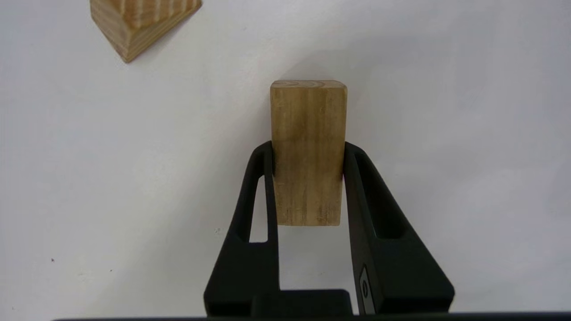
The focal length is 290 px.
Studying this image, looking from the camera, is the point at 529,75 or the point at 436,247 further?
the point at 436,247

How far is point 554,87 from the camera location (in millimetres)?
127

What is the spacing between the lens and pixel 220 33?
13.0cm

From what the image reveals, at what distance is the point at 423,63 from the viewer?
5.03 inches

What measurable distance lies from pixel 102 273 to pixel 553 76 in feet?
0.882

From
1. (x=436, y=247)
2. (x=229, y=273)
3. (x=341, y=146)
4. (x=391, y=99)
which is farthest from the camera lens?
(x=436, y=247)

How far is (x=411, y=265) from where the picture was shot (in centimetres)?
6.8

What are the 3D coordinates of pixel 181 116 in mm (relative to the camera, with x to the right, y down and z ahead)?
(-55, -24, 145)

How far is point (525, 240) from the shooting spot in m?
0.155

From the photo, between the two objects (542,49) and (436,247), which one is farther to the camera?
(436,247)

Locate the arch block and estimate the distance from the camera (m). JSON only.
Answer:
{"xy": [308, 152], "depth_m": 0.113}

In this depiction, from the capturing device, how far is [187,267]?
179 mm

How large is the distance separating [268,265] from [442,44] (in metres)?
0.119

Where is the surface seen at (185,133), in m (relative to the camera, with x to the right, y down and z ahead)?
(-0.054, -0.016, 0.148)

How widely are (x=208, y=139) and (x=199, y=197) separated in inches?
1.37

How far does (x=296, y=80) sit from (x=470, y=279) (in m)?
0.151

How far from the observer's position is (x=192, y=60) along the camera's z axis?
135 mm

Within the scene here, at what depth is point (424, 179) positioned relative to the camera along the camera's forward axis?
0.481 feet
